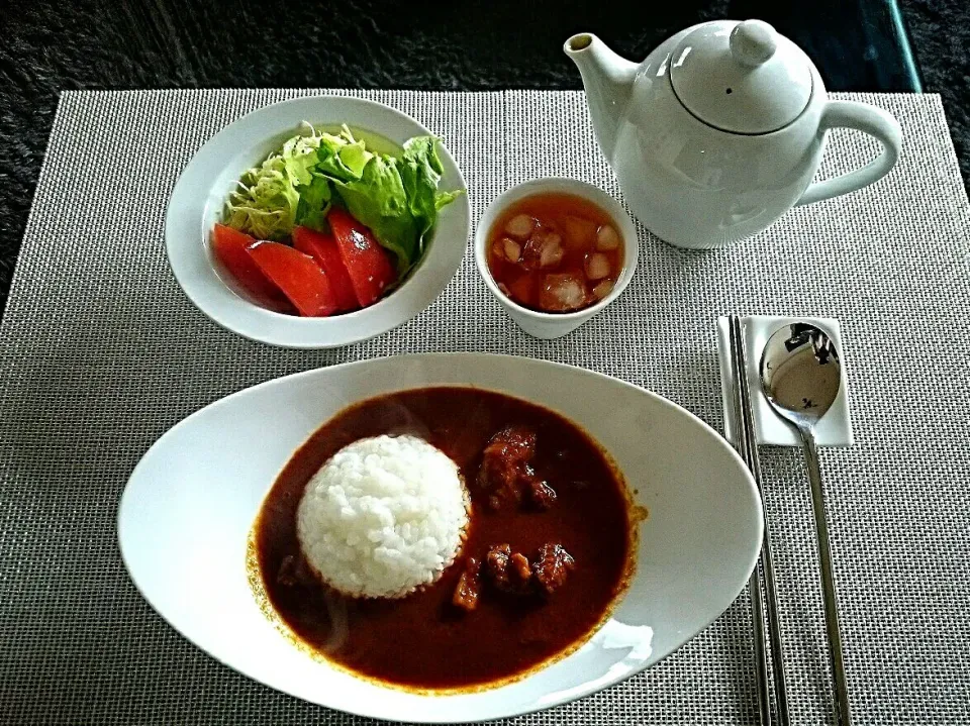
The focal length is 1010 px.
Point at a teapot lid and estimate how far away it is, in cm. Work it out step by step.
Location: (741, 77)
Opposite edges: (670, 61), (810, 92)
Size in the image = √((810 − 670)² + (92 − 61)²) = 143 px
Real size ≈ 6.3 cm
Depth = focal length × real size ÷ size in the image = 1010 × 6.3 ÷ 143 = 44.5 cm
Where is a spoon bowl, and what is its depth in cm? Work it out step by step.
Location: (800, 373)
Opposite edges: (796, 322), (805, 427)
Size in the image = √((805 − 796)² + (427 − 322)²) = 105 px
Real size ≈ 5.3 cm
Depth = focal length × real size ÷ size in the image = 1010 × 5.3 ÷ 105 = 51.0 cm
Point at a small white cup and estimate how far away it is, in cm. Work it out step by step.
Location: (534, 316)
Opposite edges: (529, 334), (576, 179)
Size in the image = √((576 − 529)² + (334 − 179)²) = 162 px
Real size ≈ 8.0 cm
Depth = focal length × real size ÷ size in the image = 1010 × 8.0 ÷ 162 = 49.9 cm
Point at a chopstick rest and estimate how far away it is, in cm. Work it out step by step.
Location: (760, 404)
Opposite edges: (717, 318), (837, 445)
Size in the image = √((837 − 717)² + (445 − 318)²) = 175 px
Real size ≈ 8.8 cm
Depth = focal length × real size ÷ size in the image = 1010 × 8.8 ÷ 175 = 50.8 cm
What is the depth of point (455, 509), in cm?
48.9
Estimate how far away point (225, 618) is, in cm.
45.3
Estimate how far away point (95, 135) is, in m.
0.585
